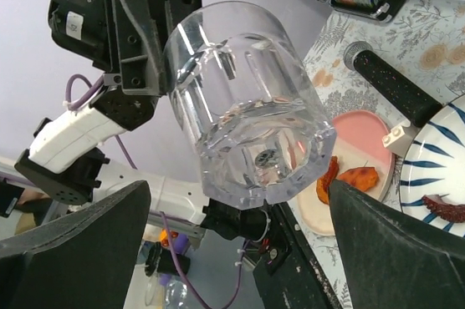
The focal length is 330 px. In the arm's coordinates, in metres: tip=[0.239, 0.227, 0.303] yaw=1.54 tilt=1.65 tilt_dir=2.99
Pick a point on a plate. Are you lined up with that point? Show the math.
Plate: at (460, 150)
Where the gripper would land if it went straight down: (238, 186)
Error right in the image ≈ 0.015 m
Error up in the image ≈ 0.167 m
Image right, in the arm's axes = (cos(yaw), sin(yaw)) = (cos(1.54), sin(1.54)) = (0.031, 1.000)
Image up, in the arm's axes = (-sin(yaw), cos(yaw)) = (-1.000, 0.031)
Move = error right × image right + error up × image up = 0.015 × (0.031, 1.000) + 0.167 × (-1.000, 0.031) = (-0.167, 0.020) m
New position = tip + move = (0.239, 0.227) + (-0.167, 0.020) = (0.072, 0.247) m
Distance to move = √((-0.167)² + 0.020²) = 0.168 m
Lined up (within 0.02 m)? 0.168 ≥ 0.02, so no
